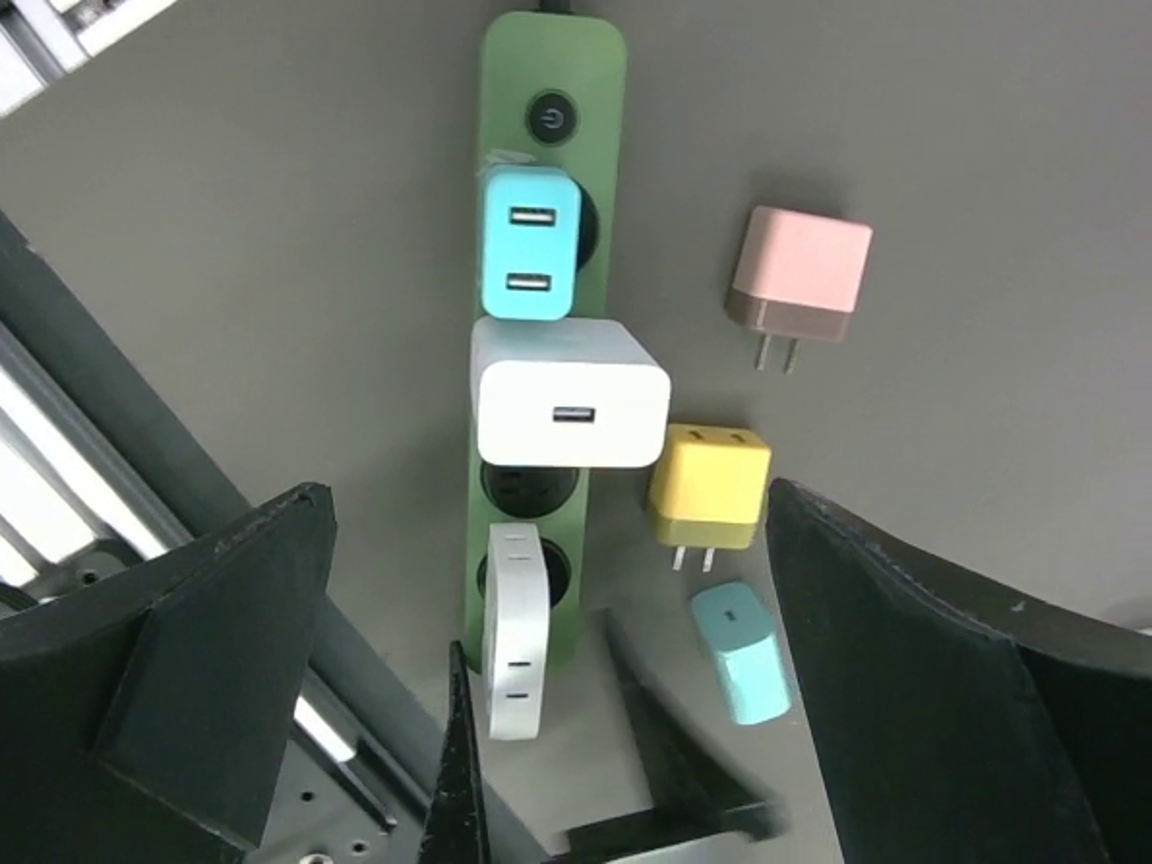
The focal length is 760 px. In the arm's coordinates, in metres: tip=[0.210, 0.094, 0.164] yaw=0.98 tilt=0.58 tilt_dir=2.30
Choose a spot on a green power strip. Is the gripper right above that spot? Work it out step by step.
Green power strip: at (552, 68)
Spot straight below the gripper: (512, 399)
Gap right in the image: about 0.020 m
Gap up in the image: about 0.090 m
Image right, in the arm's axes = (cos(yaw), sin(yaw)) = (cos(0.98), sin(0.98)) = (0.557, 0.830)
Image up, in the arm's axes = (-sin(yaw), cos(yaw)) = (-0.830, 0.557)
Move = gap right * image right + gap up * image up = 0.020 * (0.557, 0.830) + 0.090 * (-0.830, 0.557) = (-0.064, 0.067) m
New position = tip + move = (0.210, 0.094) + (-0.064, 0.067) = (0.146, 0.161) m
Length of the move = sqrt((-0.064)^2 + 0.067^2) = 0.093 m
Lined up (within 0.02 m)? 0.093 >= 0.02, so no
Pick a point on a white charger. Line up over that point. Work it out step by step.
White charger: at (568, 394)
Spot straight below the gripper: (512, 399)
Gap right in the image: about 0.015 m
Gap up in the image: about 0.001 m
Image right, in the arm's axes = (cos(yaw), sin(yaw)) = (cos(0.98), sin(0.98)) = (0.557, 0.830)
Image up, in the arm's axes = (-sin(yaw), cos(yaw)) = (-0.830, 0.557)
Move = gap right * image right + gap up * image up = 0.015 * (0.557, 0.830) + 0.001 * (-0.830, 0.557) = (0.008, 0.013) m
New position = tip + move = (0.210, 0.094) + (0.008, 0.013) = (0.218, 0.107) m
Length of the move = sqrt(0.008^2 + 0.013^2) = 0.015 m
Lined up to begin with (within 0.02 m)? 0.015 < 0.02, so yes
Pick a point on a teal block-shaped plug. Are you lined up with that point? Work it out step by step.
Teal block-shaped plug: at (736, 626)
Spot straight below the gripper: (512, 399)
Gap right in the image: about 0.099 m
Gap up in the image: about -0.125 m
Image right, in the arm's axes = (cos(yaw), sin(yaw)) = (cos(0.98), sin(0.98)) = (0.557, 0.830)
Image up, in the arm's axes = (-sin(yaw), cos(yaw)) = (-0.830, 0.557)
Move = gap right * image right + gap up * image up = 0.099 * (0.557, 0.830) + (-0.125) * (-0.830, 0.557) = (0.159, 0.013) m
New position = tip + move = (0.210, 0.094) + (0.159, 0.013) = (0.369, 0.107) m
Length of the move = sqrt(0.159^2 + 0.013^2) = 0.160 m
Lined up (within 0.02 m)? 0.160 >= 0.02, so no
